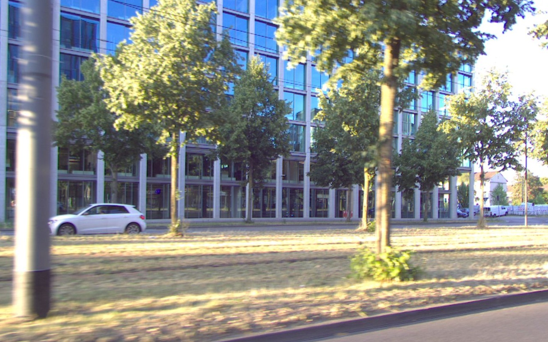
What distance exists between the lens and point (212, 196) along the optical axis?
42.5 meters

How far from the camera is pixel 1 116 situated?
109 ft

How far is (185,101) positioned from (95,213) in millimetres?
5711

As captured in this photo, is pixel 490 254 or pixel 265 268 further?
pixel 490 254

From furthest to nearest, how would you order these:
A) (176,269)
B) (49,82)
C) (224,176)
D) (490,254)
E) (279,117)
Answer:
(224,176) → (279,117) → (490,254) → (176,269) → (49,82)

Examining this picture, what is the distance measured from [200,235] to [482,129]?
19983mm

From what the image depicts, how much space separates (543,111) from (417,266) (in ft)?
104

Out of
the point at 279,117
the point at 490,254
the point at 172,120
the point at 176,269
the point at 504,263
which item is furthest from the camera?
the point at 279,117

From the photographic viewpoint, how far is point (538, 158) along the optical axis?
3220 centimetres

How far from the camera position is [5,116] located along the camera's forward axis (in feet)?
110

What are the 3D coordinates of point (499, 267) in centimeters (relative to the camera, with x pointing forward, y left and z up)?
(833, -450, -185)

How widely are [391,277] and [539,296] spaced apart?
2.35 meters

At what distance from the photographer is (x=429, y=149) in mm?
40193

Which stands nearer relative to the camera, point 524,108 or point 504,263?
point 504,263

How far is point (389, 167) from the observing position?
7087 mm

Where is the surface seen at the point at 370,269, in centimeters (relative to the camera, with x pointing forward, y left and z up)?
(678, -157, -155)

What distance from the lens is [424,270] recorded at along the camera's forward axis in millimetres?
7268

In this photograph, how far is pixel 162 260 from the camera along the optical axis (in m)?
8.90

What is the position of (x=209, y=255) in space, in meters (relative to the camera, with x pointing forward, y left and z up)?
(9.83, 1.55, -1.96)

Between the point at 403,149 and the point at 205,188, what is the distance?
21164mm

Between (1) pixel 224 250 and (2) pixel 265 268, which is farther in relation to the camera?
(1) pixel 224 250

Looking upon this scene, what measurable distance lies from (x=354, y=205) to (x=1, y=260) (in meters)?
46.5

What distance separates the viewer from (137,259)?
9.11 m
